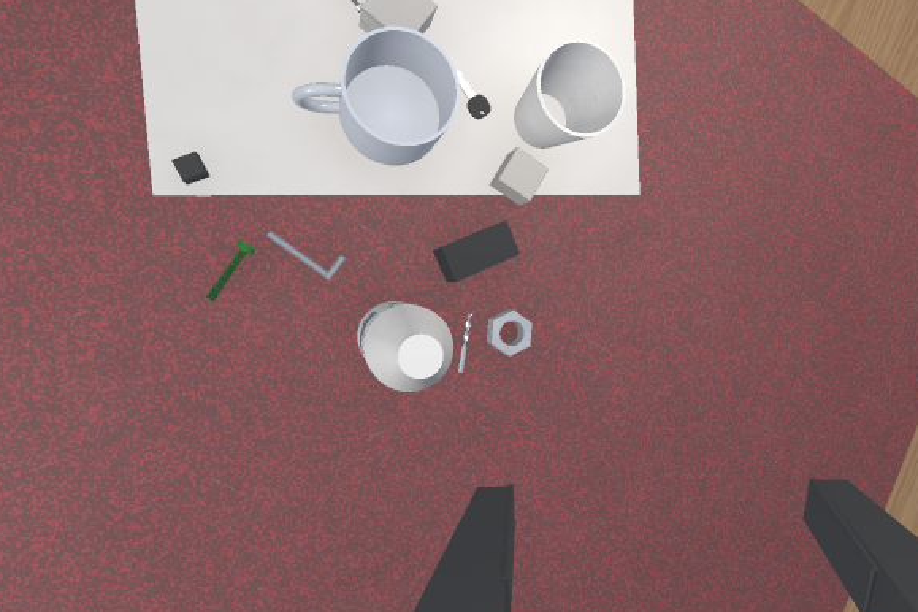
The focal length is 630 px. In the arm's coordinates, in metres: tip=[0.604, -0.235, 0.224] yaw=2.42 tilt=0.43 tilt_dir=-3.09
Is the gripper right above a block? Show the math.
Block: pixel (476, 252)
Going straight down, the gripper lands at: (439, 358)
Gap right in the picture: about 0.058 m
Gap up in the picture: about 0.076 m
Picture right, in the arm's axes = (cos(yaw), sin(yaw)) = (cos(2.42), sin(2.42)) = (-0.751, 0.661)
Picture up, in the arm's axes = (-sin(yaw), cos(yaw)) = (-0.661, -0.751)
Move = gap right * picture right + gap up * picture up = 0.058 * (-0.751, 0.661) + 0.076 * (-0.661, -0.751) = (-0.094, -0.019) m
Target = tip + move = (0.604, -0.235) + (-0.094, -0.019) = (0.510, -0.254) m
Distance to move = sqrt((-0.094)^2 + (-0.019)^2) = 0.096 m
Lined up (within 0.02 m)? 0.096 >= 0.02, so no
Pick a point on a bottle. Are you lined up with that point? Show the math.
Bottle: pixel (411, 349)
Going straight down, the gripper lands at: (439, 358)
Gap right in the picture: about -0.018 m
Gap up in the picture: about 0.007 m
Picture right, in the arm's axes = (cos(yaw), sin(yaw)) = (cos(2.42), sin(2.42)) = (-0.751, 0.661)
Picture up, in the arm's axes = (-sin(yaw), cos(yaw)) = (-0.661, -0.751)
Move = gap right * picture right + gap up * picture up = -0.018 * (-0.751, 0.661) + 0.007 * (-0.661, -0.751) = (0.009, -0.017) m
Target = tip + move = (0.604, -0.235) + (0.009, -0.017) = (0.613, -0.252) m
Distance to move = sqrt(0.009^2 + (-0.017)^2) = 0.019 m
Lined up (within 0.02 m)? 0.019 < 0.02, so yes
